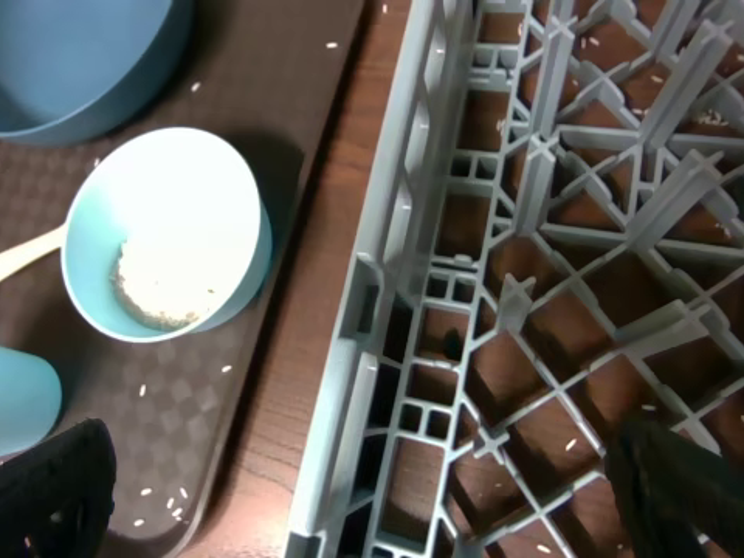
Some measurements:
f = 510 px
Input: How far away along the pointing direction is the grey pegged dishwasher rack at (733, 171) from the gripper fingertips, in mm? Spell it out.
Output: One hundred sixty-four millimetres.
Input: For alignment with the grey pegged dishwasher rack, would you move the gripper left or right?
Output: Right.
Input: Robot self-check: advance 130 millimetres in gripper direction; still short of the dark brown serving tray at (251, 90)?
Output: Yes.
